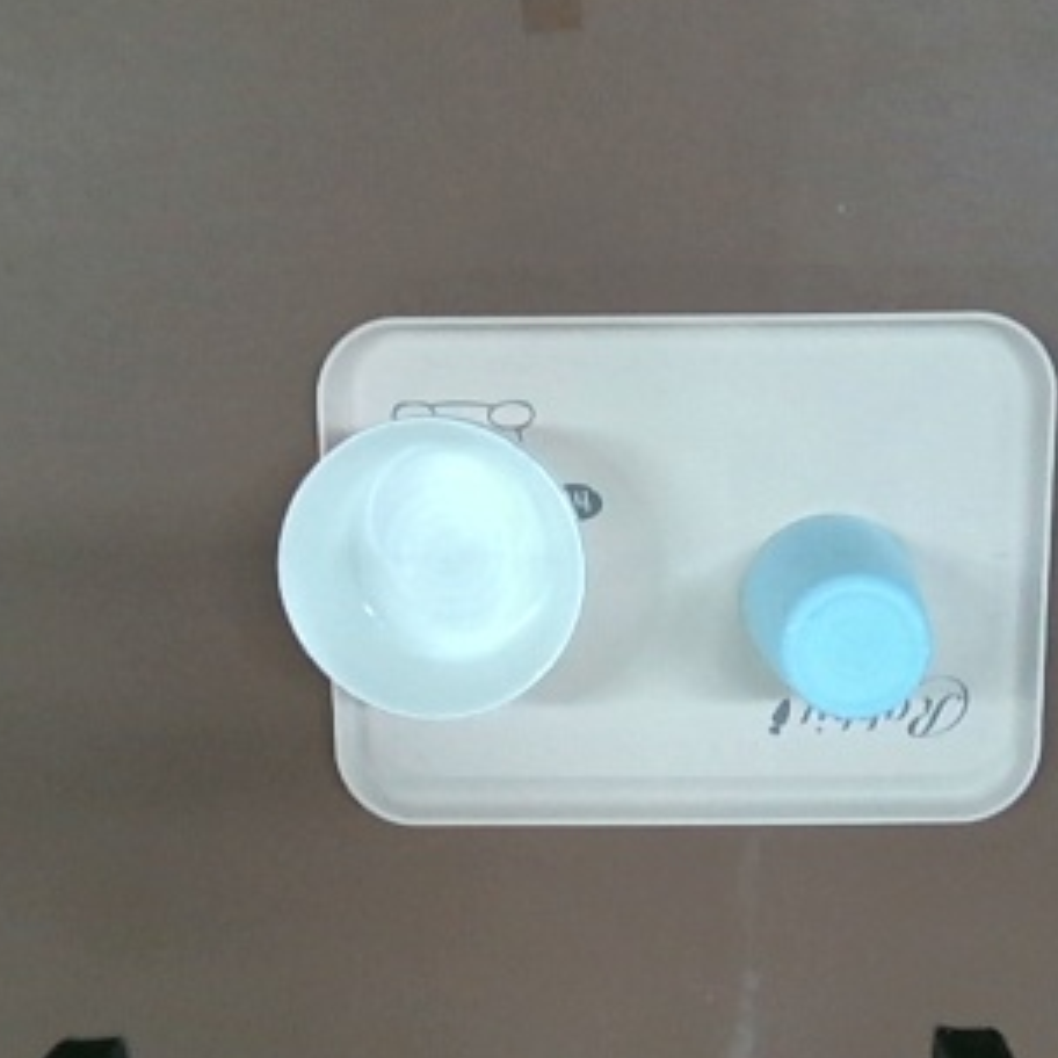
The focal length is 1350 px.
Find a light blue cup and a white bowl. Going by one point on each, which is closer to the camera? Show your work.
Light blue cup: pixel (833, 600), depth ≈ 49.3 cm
White bowl: pixel (429, 541), depth ≈ 56.3 cm
Comparison: 49.3 < 56.3
Closer: light blue cup
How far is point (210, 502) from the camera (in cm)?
57.8
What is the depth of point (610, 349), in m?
0.562
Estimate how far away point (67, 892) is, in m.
0.612
